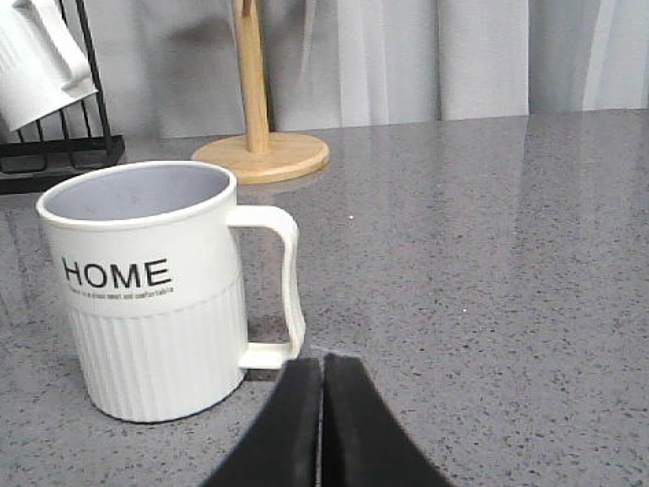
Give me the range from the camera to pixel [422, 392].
It's roughly 30.7 cm from the lens.
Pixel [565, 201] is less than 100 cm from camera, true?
yes
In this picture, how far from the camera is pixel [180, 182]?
It's about 32.6 cm away.
